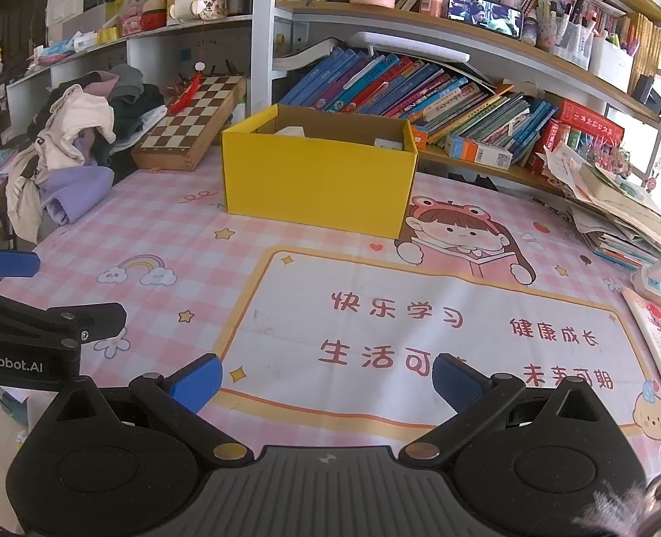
Depth order question: does the spot at (576, 154) come after the spot at (306, 263) going away from the camera? Reply YES or NO.
Answer: YES
Camera distance of the spot at (295, 277)?
Answer: 34.1 cm
Can you see whether the spot at (539, 254) or the spot at (319, 355) is farther from the camera?
Answer: The spot at (539, 254)
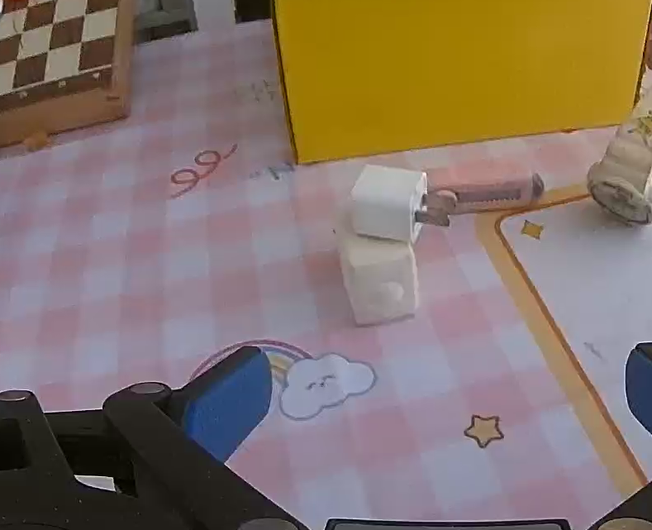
Depth order question: does the spot at (100, 120) come after the spot at (563, 181) going away from the camera? Reply YES or NO.
Answer: YES
Camera distance of the spot at (262, 97)?
Answer: 46.8 cm
Can you see whether the spot at (108, 8) or the spot at (335, 26) is farther from the camera?
Answer: The spot at (108, 8)
